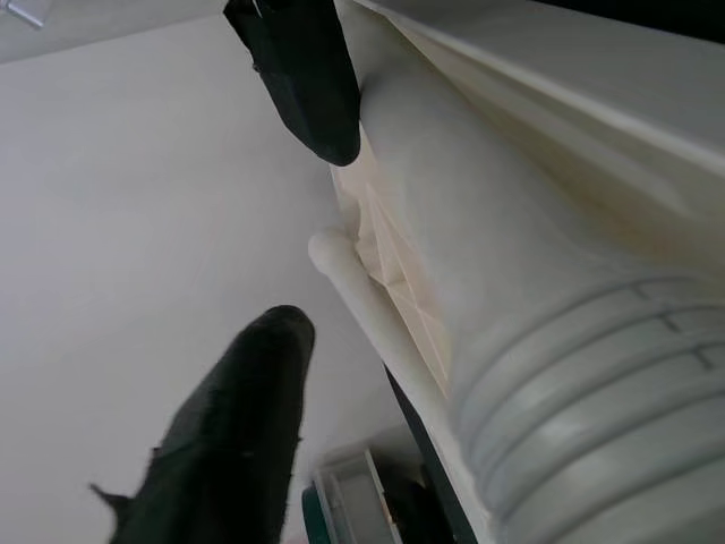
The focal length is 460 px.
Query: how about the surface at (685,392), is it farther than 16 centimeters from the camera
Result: No
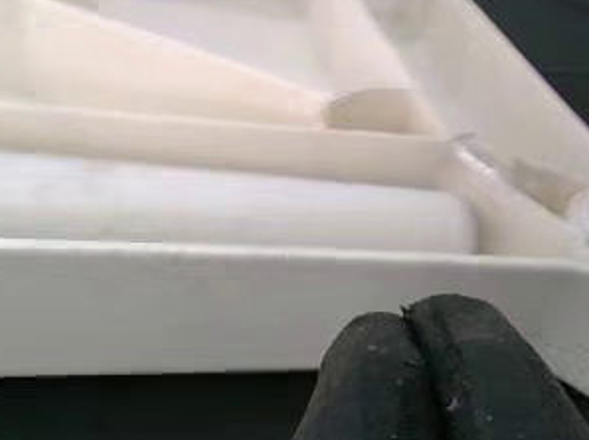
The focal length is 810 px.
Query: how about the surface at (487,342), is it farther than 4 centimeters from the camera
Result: Yes
